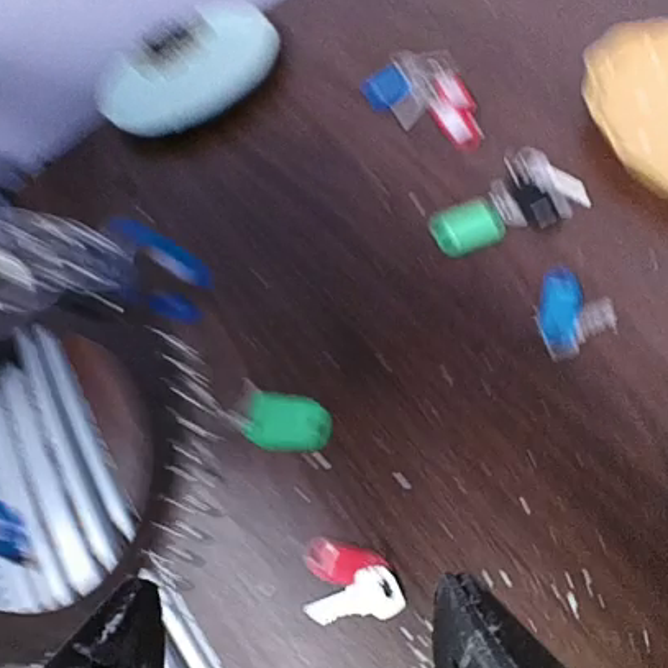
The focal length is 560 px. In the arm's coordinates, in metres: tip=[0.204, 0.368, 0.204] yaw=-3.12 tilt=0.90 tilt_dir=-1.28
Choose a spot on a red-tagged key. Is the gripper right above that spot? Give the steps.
Red-tagged key: at (334, 562)
Where the gripper would land: (419, 567)
Offset right in the image ≈ -0.048 m
Offset up in the image ≈ 0.006 m
Image right, in the arm's axes = (cos(yaw), sin(yaw)) = (cos(-3.12), sin(-3.12)) = (-1.000, -0.022)
Image up, in the arm's axes = (-sin(yaw), cos(yaw)) = (0.022, -1.000)
Move = offset right × image right + offset up × image up = -0.048 × (-1.000, -0.022) + 0.006 × (0.022, -1.000) = (0.048, -0.005) m
Goal = tip + move = (0.204, 0.368) + (0.048, -0.005) = (0.252, 0.363) m
Length of the move = √(0.048² + (-0.005)²) = 0.048 m
Lined up (within 0.02 m)? 0.048 ≥ 0.02, so no
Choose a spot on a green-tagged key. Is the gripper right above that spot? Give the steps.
Green-tagged key: at (286, 422)
Where the gripper would land: (419, 567)
Offset right in the image ≈ -0.077 m
Offset up in the image ≈ 0.093 m
Image right, in the arm's axes = (cos(yaw), sin(yaw)) = (cos(-3.12), sin(-3.12)) = (-1.000, -0.022)
Image up, in the arm's axes = (-sin(yaw), cos(yaw)) = (0.022, -1.000)
Move = offset right × image right + offset up × image up = -0.077 × (-1.000, -0.022) + 0.093 × (0.022, -1.000) = (0.079, -0.091) m
Goal = tip + move = (0.204, 0.368) + (0.079, -0.091) = (0.283, 0.277) m
Length of the move = √(0.079² + (-0.091)²) = 0.121 m
Lined up (within 0.02 m)? 0.121 ≥ 0.02, so no
